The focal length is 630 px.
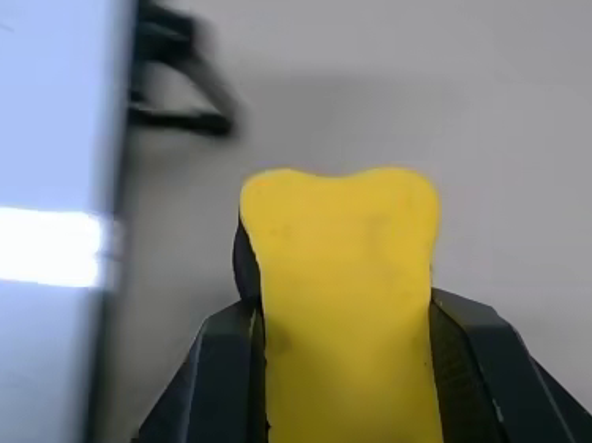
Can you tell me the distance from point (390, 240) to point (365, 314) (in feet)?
0.04

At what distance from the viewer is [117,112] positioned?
0.16 meters

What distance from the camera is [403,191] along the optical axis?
4.15 inches

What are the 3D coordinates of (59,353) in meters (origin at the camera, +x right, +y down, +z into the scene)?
(-0.058, 0.032, 0.149)

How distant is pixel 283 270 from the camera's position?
0.316ft

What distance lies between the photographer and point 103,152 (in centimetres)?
16.2

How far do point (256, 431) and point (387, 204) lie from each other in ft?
0.16

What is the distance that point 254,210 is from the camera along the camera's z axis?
10.2cm

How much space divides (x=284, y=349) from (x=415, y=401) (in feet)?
0.07

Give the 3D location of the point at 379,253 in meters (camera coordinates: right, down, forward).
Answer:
(0.013, 0.005, 0.098)

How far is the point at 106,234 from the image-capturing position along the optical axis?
6.19 inches

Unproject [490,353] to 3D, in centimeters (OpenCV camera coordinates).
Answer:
(2.3, 1.6, 7.4)

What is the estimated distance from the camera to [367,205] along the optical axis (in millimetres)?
104

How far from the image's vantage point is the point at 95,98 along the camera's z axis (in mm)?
165

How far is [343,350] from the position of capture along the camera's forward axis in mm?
90
